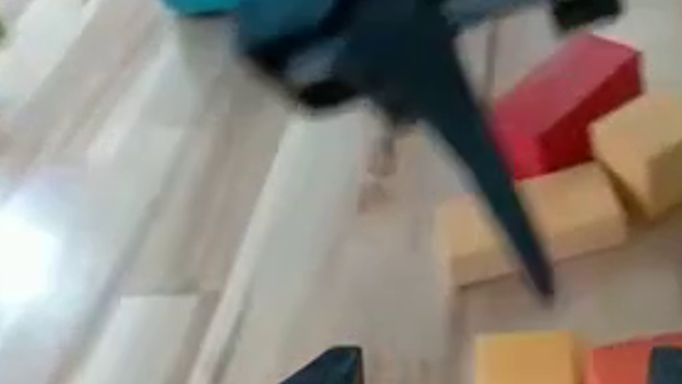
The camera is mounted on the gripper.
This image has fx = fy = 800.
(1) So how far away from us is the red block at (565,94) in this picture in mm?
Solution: around 281 millimetres
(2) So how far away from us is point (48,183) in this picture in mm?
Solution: around 394 millimetres
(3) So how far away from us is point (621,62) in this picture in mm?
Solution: around 285 millimetres
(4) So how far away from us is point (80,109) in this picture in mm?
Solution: around 436 millimetres
